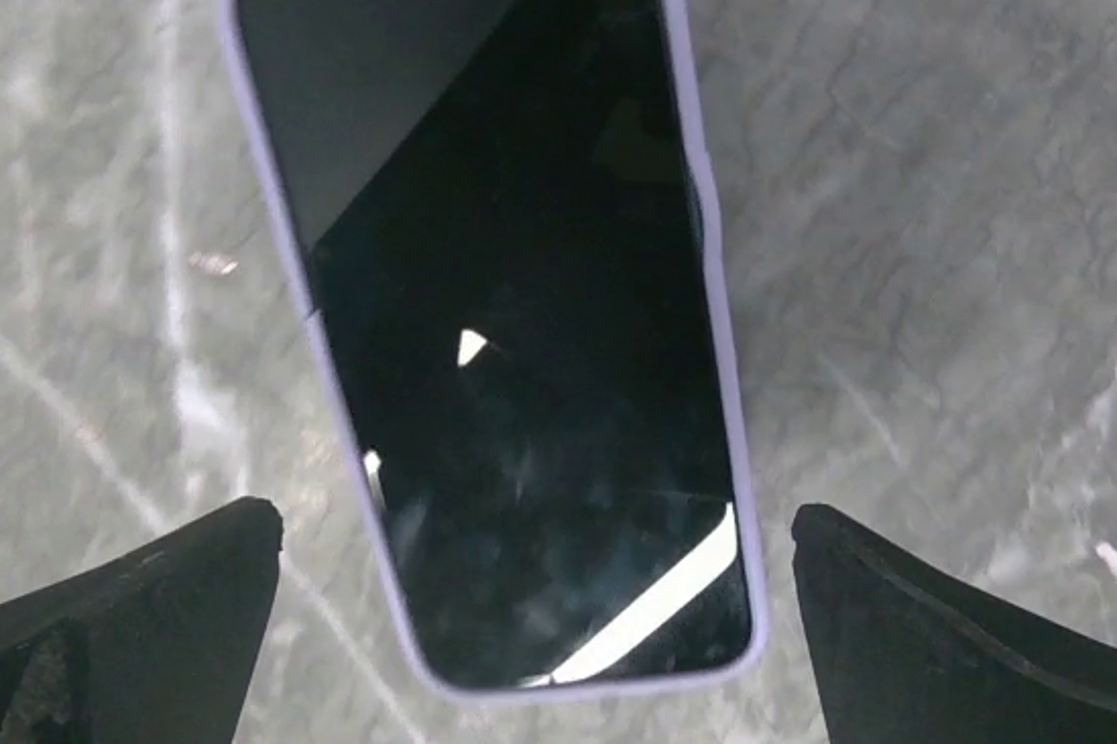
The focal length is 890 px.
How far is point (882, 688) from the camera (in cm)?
10.6
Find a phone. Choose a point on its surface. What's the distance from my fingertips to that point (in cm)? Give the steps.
Where the fingertips would meet: pixel (531, 519), depth ≈ 14.9 cm
Phone: pixel (462, 57), depth ≈ 14.2 cm
Ahead = object depth - fingertip depth = 14.2 - 14.9 = -0.7 cm
Right of the fingertips ≈ -1.1 cm
Down from the fingertips ≈ -7.5 cm
Distance = √(ahead² + right² + down²) = √((-0.7)² + (-1.1)² + (-7.5)²) = 7.6 cm
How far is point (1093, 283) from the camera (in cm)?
15.8
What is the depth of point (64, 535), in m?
0.195
